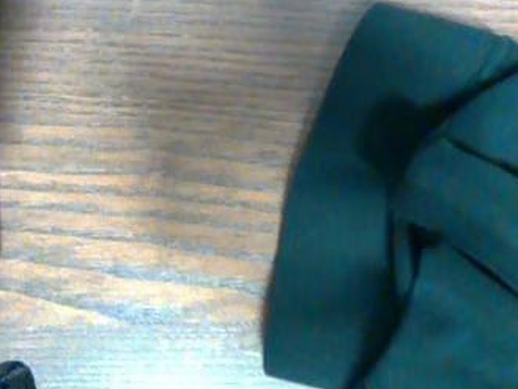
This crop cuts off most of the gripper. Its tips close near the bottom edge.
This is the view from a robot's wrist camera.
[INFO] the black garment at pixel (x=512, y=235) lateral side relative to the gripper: right
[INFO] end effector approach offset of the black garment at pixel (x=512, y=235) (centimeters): 12.9
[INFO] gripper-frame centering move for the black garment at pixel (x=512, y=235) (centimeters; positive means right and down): (10.5, 4.0)
